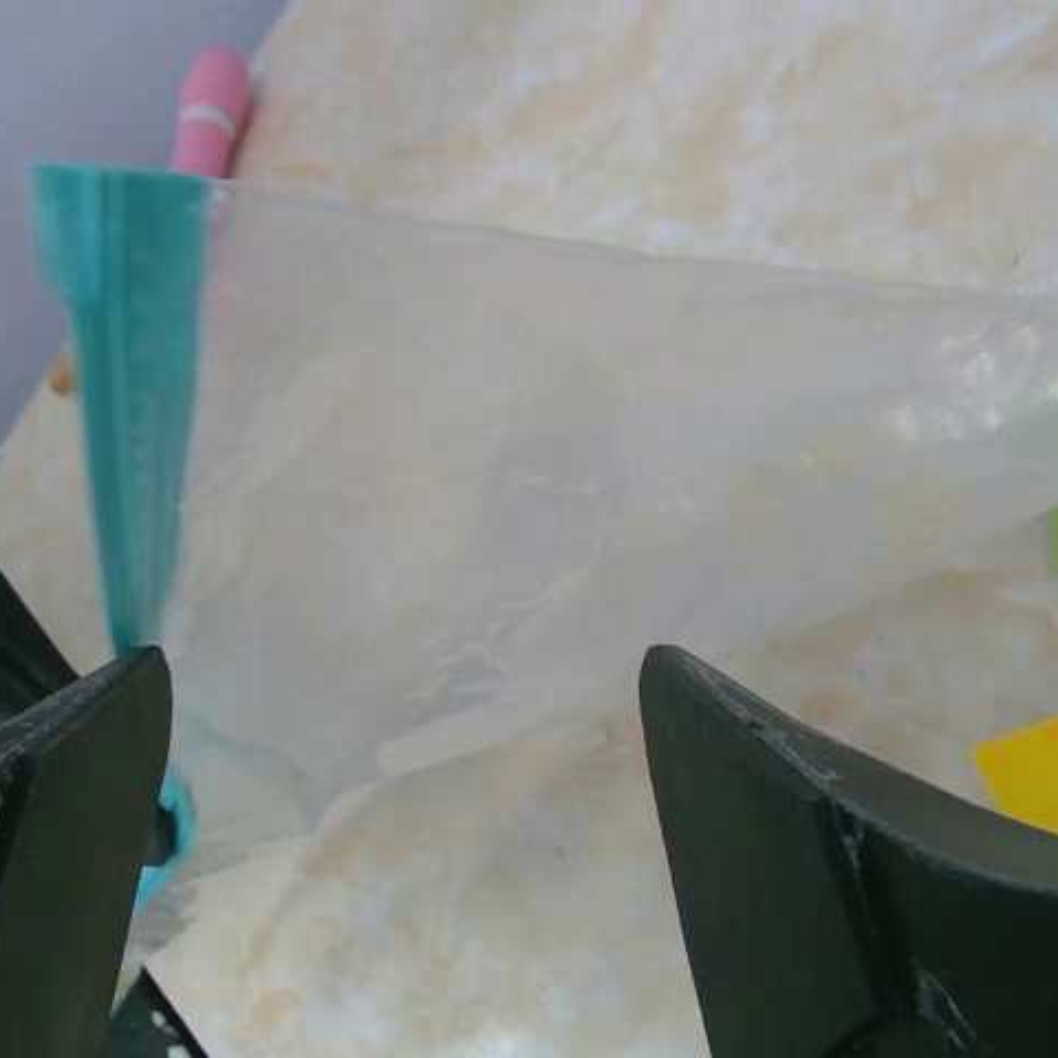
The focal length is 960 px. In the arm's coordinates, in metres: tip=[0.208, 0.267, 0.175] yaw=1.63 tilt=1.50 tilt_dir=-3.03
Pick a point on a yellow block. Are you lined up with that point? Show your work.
Yellow block: at (1050, 772)
Where the gripper would land if lowered vertically: (753, 889)
Error right in the picture ≈ 0.078 m
Error up in the picture ≈ 0.007 m
Picture right, in the arm's axes = (cos(yaw), sin(yaw)) = (cos(1.63), sin(1.63)) = (-0.059, 0.998)
Picture up, in the arm's axes = (-sin(yaw), cos(yaw)) = (-0.998, -0.059)
Move = error right × picture right + error up × picture up = 0.078 × (-0.059, 0.998) + 0.007 × (-0.998, -0.059) = (-0.012, 0.077) m
Goal = tip + move = (0.208, 0.267) + (-0.012, 0.077) = (0.196, 0.344) m
Length of the move = √((-0.012)² + 0.077²) = 0.078 m
Lined up (within 0.02 m)? 0.078 ≥ 0.02, so no
